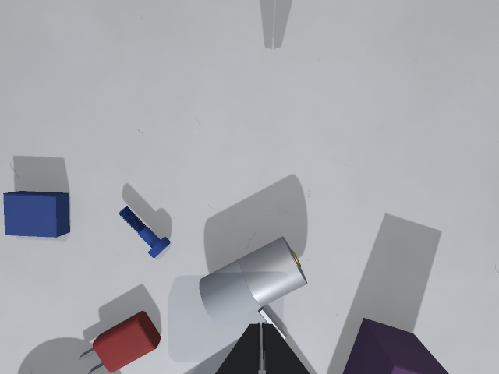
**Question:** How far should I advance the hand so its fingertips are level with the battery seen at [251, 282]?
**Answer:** 55 millimeters along the approach axis.

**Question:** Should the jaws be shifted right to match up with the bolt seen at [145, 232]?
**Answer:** no

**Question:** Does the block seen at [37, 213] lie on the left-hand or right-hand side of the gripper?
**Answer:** Hmm, left.

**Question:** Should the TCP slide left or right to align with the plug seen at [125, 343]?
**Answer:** left

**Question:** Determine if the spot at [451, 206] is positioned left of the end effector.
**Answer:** no

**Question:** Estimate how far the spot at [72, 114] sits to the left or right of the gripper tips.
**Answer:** Should be 127 millimeters left.

